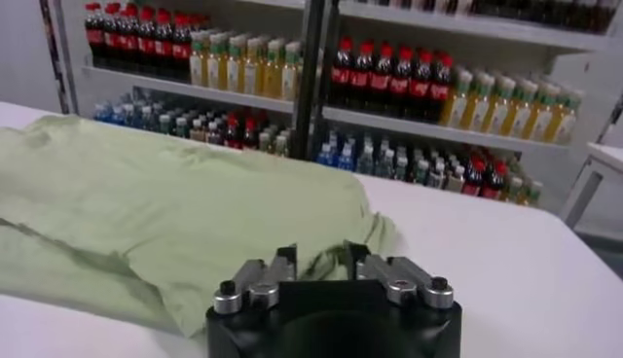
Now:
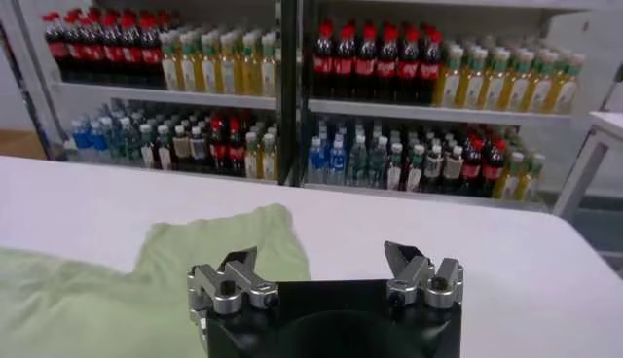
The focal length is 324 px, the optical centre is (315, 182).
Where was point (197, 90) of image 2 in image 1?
[219, 88]
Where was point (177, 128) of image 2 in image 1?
[195, 122]
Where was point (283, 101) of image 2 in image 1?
[300, 105]
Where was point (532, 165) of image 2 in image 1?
[530, 191]
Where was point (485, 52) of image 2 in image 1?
[492, 79]
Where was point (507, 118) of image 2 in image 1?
[509, 143]
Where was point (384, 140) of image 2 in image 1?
[391, 153]
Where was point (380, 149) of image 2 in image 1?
[386, 161]
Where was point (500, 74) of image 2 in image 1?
[505, 101]
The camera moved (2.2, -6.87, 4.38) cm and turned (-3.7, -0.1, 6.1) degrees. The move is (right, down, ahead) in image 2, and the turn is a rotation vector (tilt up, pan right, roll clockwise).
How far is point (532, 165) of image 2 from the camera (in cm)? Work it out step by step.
Match in image 1: (530, 191)
Lens distortion: small
Corrected for the turn = (530, 191) rotated by (3.7, 0.1, -6.1) degrees = (530, 147)
Disparity in y = 147 − 165 = -18 px
Pixels from centre = 147 − 182 = -35 px
Depth = (focal length × move down − pixels from centre × move ahead) / disparity = (324 × (-6.87) − (-35) × 4.38) / (-18) = (-2225.88 − (-153.3)) / (-18) = -2072.58 / (-18) = 115.1 cm
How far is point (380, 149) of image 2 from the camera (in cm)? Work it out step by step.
Match in image 1: (386, 161)
Lens distortion: small
Corrected for the turn = (386, 161) rotated by (3.7, 0.1, -6.1) degrees = (383, 132)
Disparity in y = 132 − 149 = -17 px
Pixels from centre = 132 − 182 = -50 px
Depth = (focal length × move down − pixels from centre × move ahead) / disparity = (324 × (-6.87) − (-50) × 4.38) / (-17) = (-2225.88 − (-219)) / (-17) = -2006.88 / (-17) = 118.1 cm
